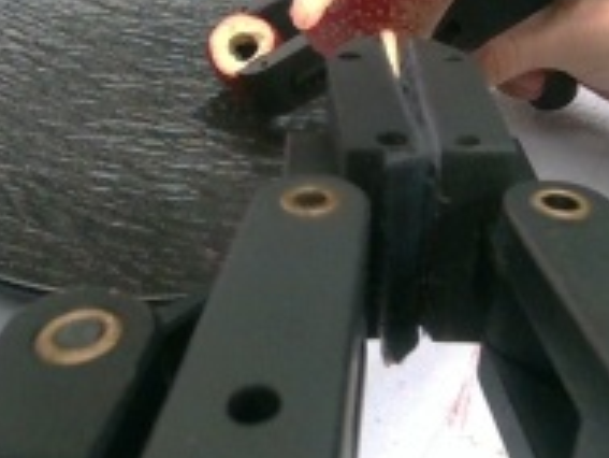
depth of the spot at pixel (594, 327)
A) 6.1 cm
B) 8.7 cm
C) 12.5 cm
A)
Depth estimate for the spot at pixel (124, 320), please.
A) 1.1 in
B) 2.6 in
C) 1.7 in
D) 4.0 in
B)
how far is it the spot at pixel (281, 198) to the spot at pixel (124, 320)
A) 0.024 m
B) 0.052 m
A)
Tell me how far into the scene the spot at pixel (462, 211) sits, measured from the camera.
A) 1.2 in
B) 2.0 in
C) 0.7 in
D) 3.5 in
D)
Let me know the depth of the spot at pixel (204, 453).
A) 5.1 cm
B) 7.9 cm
A)
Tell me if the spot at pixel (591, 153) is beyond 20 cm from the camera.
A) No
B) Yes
B)
